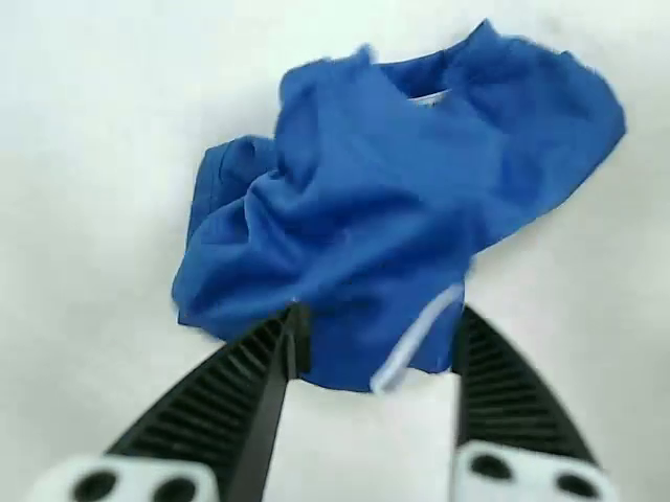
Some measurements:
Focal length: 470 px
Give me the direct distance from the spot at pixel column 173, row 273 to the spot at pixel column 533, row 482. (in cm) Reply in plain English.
A string stretched from the spot at pixel column 173, row 273 to the spot at pixel column 533, row 482 would measure 22.2 cm.

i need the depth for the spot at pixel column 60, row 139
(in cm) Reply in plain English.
The spot at pixel column 60, row 139 sits 24.9 cm from the camera.

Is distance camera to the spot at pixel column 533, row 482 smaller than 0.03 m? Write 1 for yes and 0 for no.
0

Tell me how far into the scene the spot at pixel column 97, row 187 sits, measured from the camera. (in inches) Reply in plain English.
Along the camera's viewing axis, the spot at pixel column 97, row 187 is 9.9 in out.

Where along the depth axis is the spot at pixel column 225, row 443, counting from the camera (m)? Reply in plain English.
The range from the camera to the spot at pixel column 225, row 443 is 0.085 m.

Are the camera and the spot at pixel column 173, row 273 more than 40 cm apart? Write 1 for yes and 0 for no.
0

